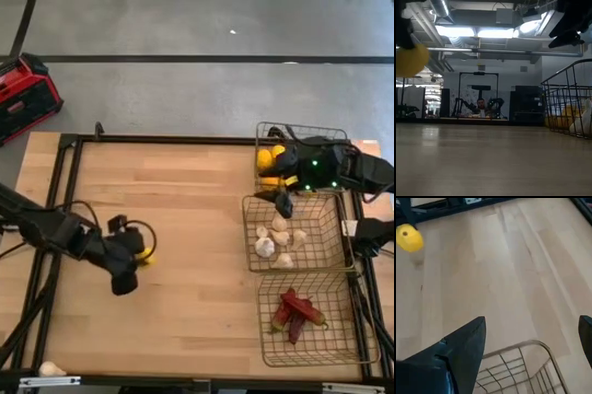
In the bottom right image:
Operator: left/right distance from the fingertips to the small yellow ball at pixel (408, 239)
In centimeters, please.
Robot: The lateral move that lines the hand up with the small yellow ball at pixel (408, 239) is 20.7 centimeters to the left.
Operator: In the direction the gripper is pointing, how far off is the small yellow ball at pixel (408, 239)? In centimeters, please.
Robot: Along the tool axis, the small yellow ball at pixel (408, 239) sits beyond the tool tip by 25.1 centimeters.
